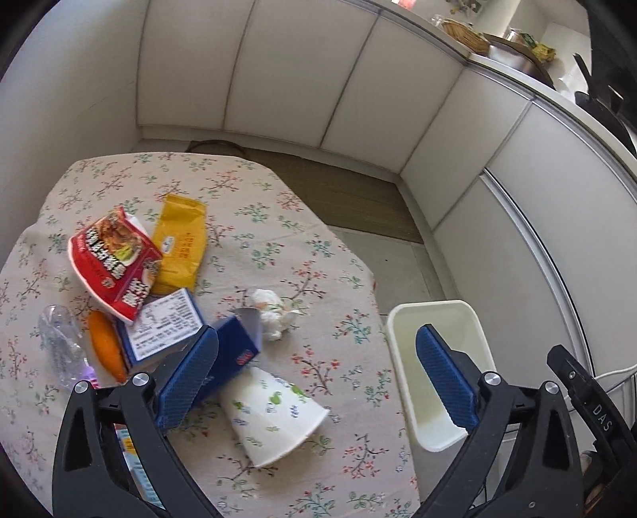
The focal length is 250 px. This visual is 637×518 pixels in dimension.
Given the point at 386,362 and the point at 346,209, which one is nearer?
the point at 386,362

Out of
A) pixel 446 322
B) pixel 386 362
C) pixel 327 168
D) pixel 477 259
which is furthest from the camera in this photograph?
pixel 327 168

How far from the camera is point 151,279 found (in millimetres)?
213

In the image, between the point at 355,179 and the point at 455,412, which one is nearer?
the point at 455,412

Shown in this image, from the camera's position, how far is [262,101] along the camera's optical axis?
0.744 m

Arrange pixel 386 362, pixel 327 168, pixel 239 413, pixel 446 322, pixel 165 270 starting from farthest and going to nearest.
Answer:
pixel 327 168 → pixel 446 322 → pixel 386 362 → pixel 165 270 → pixel 239 413

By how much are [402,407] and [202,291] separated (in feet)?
0.897

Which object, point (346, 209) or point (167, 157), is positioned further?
point (346, 209)

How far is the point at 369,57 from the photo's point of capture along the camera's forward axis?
2.052 feet

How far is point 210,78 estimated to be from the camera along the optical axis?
2.057 ft

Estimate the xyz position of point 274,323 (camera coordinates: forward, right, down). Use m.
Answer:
(0.241, -0.045, 0.064)

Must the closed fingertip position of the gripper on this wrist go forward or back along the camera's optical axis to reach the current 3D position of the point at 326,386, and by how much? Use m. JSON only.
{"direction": "forward", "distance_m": 0.108}

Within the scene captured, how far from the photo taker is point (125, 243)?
0.191 m

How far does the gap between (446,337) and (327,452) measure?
34.4cm

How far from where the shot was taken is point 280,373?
23.3 cm

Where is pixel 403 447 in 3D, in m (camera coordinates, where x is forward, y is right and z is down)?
(0.210, 0.099, 0.215)

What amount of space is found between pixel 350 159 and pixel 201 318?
3.155 ft

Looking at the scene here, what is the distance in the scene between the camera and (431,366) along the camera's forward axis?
0.292ft

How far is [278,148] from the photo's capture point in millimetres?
939

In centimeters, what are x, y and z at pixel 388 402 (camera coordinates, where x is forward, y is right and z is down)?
(24.2, 8.2, 16.5)

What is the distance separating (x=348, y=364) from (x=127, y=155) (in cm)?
50.6

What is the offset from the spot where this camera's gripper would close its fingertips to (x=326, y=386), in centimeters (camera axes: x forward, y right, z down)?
(10.8, 0.9, 10.0)

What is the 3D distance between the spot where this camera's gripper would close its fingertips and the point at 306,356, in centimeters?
14.2

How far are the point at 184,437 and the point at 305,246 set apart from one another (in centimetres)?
28.7

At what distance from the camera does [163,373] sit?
0.068 metres

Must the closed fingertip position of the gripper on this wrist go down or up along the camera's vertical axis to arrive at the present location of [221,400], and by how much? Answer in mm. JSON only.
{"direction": "down", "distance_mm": 92}

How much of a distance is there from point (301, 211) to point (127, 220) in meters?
0.262
